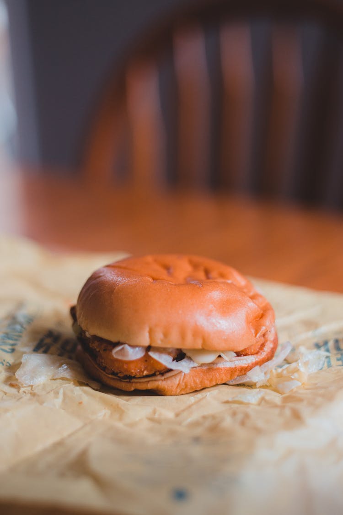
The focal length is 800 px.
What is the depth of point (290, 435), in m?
0.370
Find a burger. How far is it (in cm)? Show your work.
Pixel: (171, 324)
Edges: (74, 322), (275, 328)
Apparent span = sqrt((275 - 74)**2 + (328 - 322)**2) = 201 px
Actual span ~ 10.3 cm
Depth = focal length * actual span / apparent span = 800 * 10.3 / 201 = 41.0 cm
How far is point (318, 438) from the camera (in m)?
0.373
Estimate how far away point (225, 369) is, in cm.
41.6
